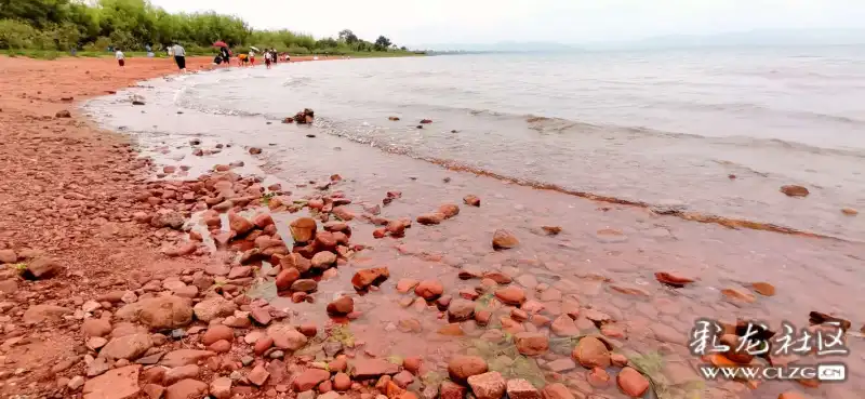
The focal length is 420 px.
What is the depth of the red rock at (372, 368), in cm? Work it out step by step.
Edge pixels: (350, 369), (399, 368)
True span: about 42.0 cm
Apparent span = sqrt((399 - 350)^2 + (369 - 368)^2) = 49 px
Depth = focal length * true span / apparent span = 420 * 42.0 / 49 = 360.0 cm
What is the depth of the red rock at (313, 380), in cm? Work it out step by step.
Edge pixels: (295, 390), (327, 370)
True span: about 31.0 cm
Apparent span = sqrt((327 - 295)^2 + (390 - 370)^2) = 38 px
Depth = focal length * true span / apparent span = 420 * 31.0 / 38 = 342.6 cm
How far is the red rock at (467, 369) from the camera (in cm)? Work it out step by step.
Edge pixels: (447, 367), (488, 369)
True span: about 34.9 cm
Apparent span = sqrt((488 - 447)^2 + (369 - 367)^2) = 41 px
Depth = focal length * true span / apparent span = 420 * 34.9 / 41 = 357.5 cm
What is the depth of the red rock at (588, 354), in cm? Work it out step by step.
Edge pixels: (571, 352), (610, 352)
True span: about 35.4 cm
Apparent span = 610 - 571 = 39 px
Depth = focal length * true span / apparent span = 420 * 35.4 / 39 = 381.2 cm
